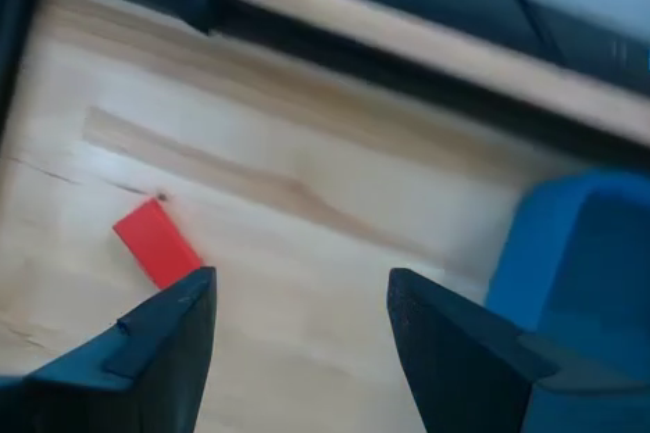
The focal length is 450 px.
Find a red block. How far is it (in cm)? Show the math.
Position in the image: (163, 251)
Edges: (137, 260), (176, 231)
Size in pixels = √((176 − 137)² + (260 − 231)²) = 49 px
True size ≈ 3.1 cm
Depth = focal length × true size / size in pixels = 450 × 3.1 / 49 = 28.5 cm
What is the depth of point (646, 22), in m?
0.77
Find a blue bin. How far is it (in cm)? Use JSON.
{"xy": [602, 279], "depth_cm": 28.9}
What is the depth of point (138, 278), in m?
0.31
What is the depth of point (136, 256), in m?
0.29
